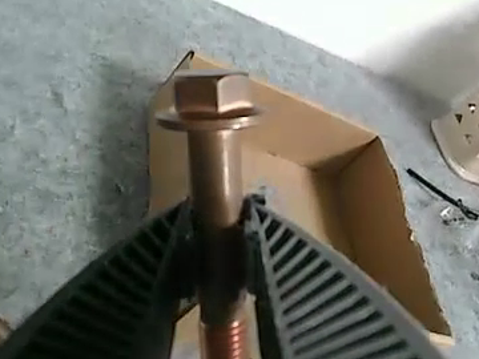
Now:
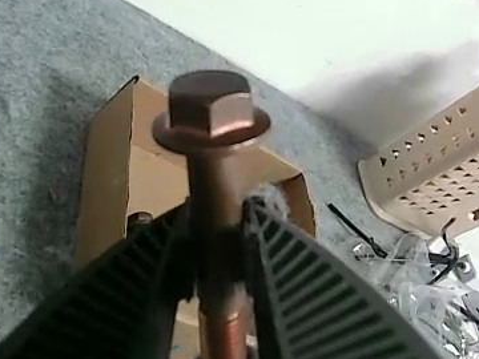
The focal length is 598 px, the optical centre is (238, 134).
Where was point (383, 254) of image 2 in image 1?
[474, 216]
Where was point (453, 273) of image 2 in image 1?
out of view
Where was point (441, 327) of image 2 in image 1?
out of view
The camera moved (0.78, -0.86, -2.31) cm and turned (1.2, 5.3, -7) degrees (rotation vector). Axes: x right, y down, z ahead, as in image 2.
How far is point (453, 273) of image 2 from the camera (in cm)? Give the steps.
In image 1: out of view, so can't triangulate
Depth: about 51.4 cm
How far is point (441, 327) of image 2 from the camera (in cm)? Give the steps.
In image 1: out of view, so can't triangulate
Depth: about 47.7 cm
